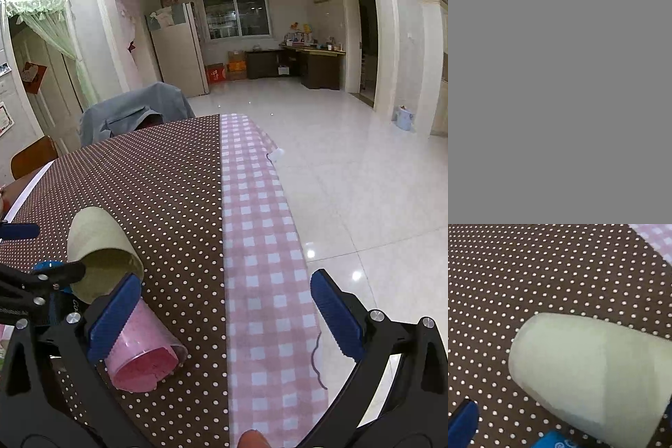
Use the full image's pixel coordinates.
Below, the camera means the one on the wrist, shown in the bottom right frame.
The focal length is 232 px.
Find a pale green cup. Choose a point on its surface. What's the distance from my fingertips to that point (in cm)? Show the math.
Where the fingertips would meet: pixel (571, 395), depth ≈ 13.1 cm
Pale green cup: pixel (600, 383), depth ≈ 12.1 cm
Forward = object depth - fingertip depth = 12.1 - 13.1 = -1.0 cm
Right of the fingertips ≈ 1.6 cm
Down from the fingertips ≈ -0.9 cm
Total distance = √(forward² + right² + down²) = √((-1.0)² + 1.6² + (-0.9)²) = 2.1 cm
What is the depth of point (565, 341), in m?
0.139
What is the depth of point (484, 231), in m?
0.320
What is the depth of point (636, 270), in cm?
23.9
